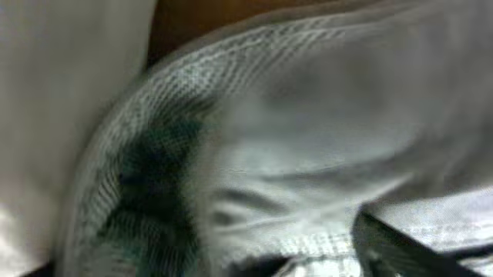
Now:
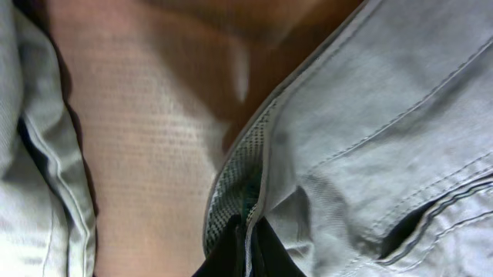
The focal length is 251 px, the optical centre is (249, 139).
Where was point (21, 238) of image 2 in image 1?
out of view
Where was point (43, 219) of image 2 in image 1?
out of view
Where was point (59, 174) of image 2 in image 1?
out of view
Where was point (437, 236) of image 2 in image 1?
out of view
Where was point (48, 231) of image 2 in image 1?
out of view
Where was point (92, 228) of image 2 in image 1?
out of view
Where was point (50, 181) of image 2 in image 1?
out of view
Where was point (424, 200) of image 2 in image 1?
out of view
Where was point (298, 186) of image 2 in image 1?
out of view
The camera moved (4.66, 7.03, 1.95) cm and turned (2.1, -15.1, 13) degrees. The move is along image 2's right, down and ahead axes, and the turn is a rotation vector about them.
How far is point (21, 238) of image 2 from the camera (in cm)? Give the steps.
Match in image 1: out of view, so can't triangulate
Estimated depth ≈ 10.5 cm
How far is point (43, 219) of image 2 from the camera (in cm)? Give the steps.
Match in image 1: out of view, so can't triangulate
Estimated depth ≈ 10.2 cm
